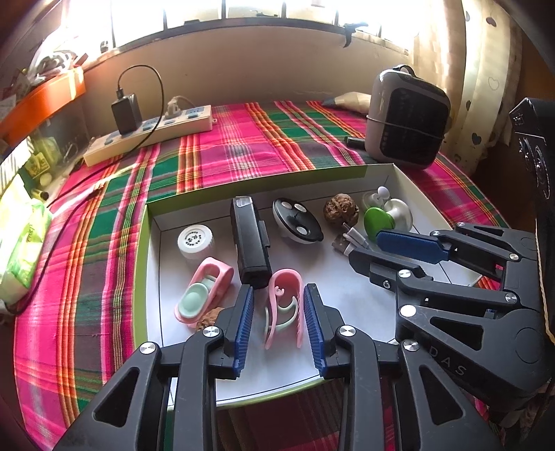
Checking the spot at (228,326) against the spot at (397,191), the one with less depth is the spot at (228,326).
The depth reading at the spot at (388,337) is 0.12 m.
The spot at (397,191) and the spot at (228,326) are 0.20 m apart.
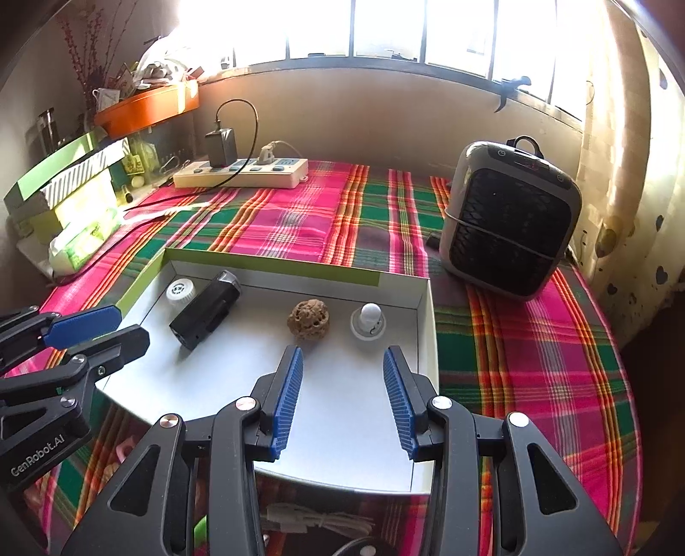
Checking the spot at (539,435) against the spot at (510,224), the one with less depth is the spot at (539,435).
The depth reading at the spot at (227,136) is 0.36 m.
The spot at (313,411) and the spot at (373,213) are 0.25 m apart.
